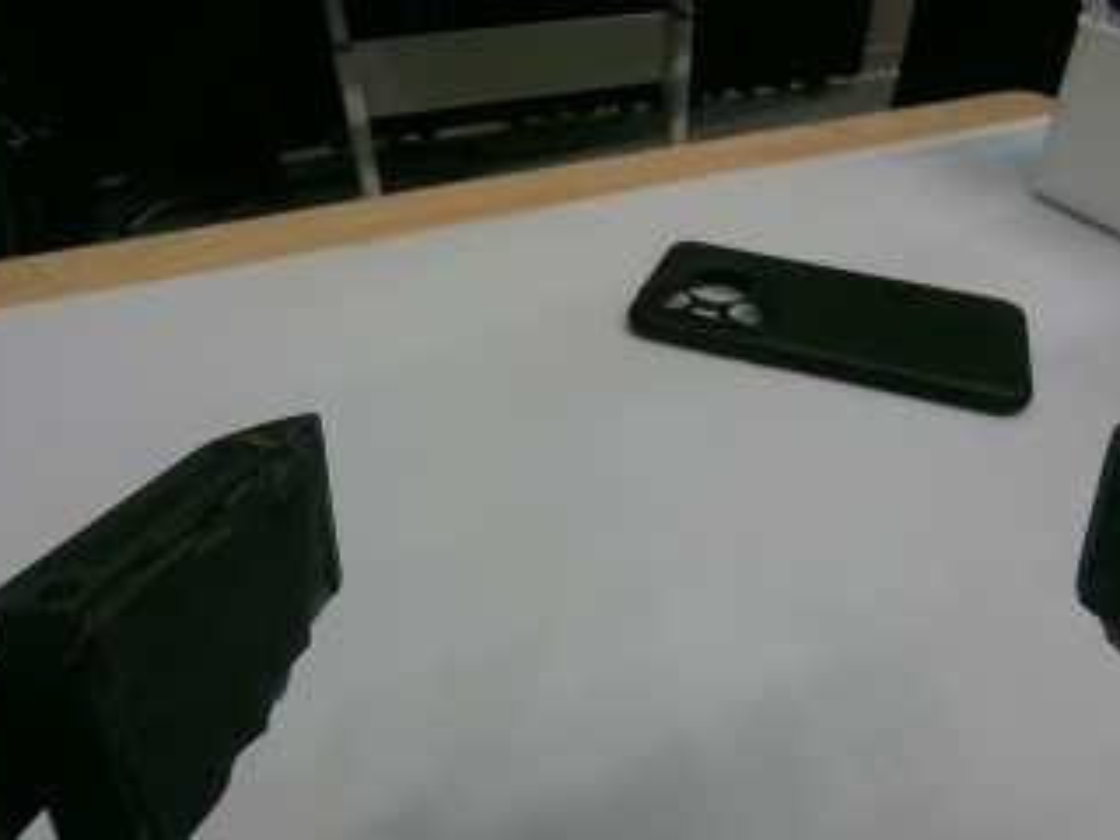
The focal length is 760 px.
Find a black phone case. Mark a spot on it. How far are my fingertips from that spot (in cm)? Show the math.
Where the fingertips would meet: at (701, 471), depth ≈ 11.4 cm
Black phone case: at (834, 327), depth ≈ 31.7 cm
Ahead = object depth − fingertip depth = 31.7 − 11.4 = 20.3 cm
Right of the fingertips ≈ 7.3 cm
Down from the fingertips ≈ -4.7 cm
Straight-line distance = √(ahead² + right² + down²) = √(20.3² + 7.3² + (-4.7)²) = 22.1 cm
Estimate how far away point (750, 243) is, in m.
0.39
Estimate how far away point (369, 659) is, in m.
0.20
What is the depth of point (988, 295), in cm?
35.9
